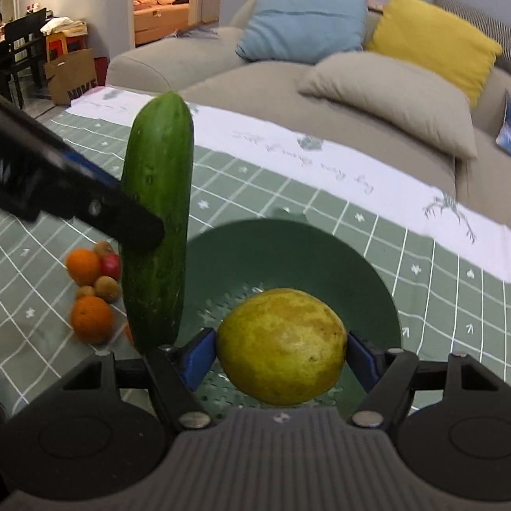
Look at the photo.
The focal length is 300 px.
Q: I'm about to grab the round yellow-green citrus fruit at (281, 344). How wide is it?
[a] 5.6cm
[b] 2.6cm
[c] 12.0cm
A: [a]
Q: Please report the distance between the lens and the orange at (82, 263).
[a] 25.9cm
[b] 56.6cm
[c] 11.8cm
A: [a]
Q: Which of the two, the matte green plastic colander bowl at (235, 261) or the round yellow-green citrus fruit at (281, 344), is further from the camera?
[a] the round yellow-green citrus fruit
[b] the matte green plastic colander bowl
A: [b]
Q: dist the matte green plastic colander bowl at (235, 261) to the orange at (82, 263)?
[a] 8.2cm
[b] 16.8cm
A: [b]
